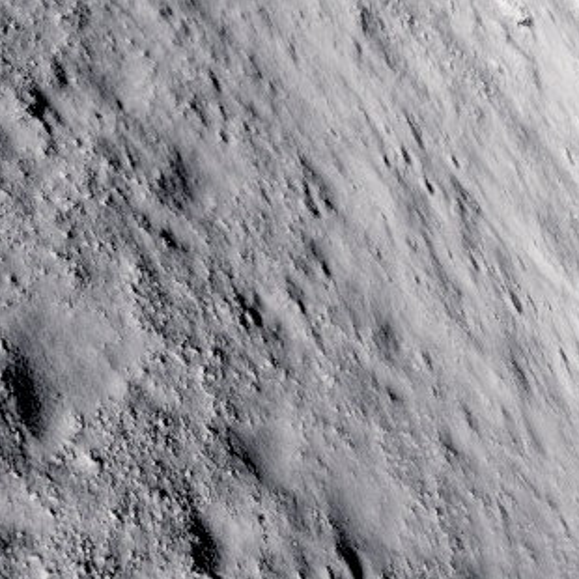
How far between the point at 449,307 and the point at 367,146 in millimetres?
4286

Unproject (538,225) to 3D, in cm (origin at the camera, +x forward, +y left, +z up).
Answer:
(1715, -765, 199)

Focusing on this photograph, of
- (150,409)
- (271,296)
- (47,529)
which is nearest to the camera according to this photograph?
(47,529)

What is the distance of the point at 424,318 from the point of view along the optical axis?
1142cm

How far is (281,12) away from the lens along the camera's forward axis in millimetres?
14403

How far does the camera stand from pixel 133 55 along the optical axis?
10.2 meters

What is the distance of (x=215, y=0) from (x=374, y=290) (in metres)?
6.98

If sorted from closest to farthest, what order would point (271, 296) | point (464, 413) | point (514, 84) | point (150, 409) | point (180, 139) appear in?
1. point (150, 409)
2. point (271, 296)
3. point (180, 139)
4. point (464, 413)
5. point (514, 84)

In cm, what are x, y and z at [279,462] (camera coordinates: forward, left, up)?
(759, 6, -212)

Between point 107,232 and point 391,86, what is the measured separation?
1090 centimetres

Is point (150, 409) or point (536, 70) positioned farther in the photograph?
point (536, 70)

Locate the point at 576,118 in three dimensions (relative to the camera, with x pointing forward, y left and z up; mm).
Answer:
(23392, -12160, 7306)

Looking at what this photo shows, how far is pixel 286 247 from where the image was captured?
392 inches

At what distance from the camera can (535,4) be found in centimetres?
2782

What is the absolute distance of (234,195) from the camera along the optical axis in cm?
986

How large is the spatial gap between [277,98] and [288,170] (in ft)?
6.79

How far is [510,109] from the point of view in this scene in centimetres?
2043

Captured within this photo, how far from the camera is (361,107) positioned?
14.6 meters

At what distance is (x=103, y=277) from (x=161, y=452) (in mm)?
2185

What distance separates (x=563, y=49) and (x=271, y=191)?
23.6 meters

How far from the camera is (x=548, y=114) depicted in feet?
72.0

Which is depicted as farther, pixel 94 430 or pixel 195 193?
pixel 195 193

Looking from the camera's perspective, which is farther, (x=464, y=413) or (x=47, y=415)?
(x=464, y=413)
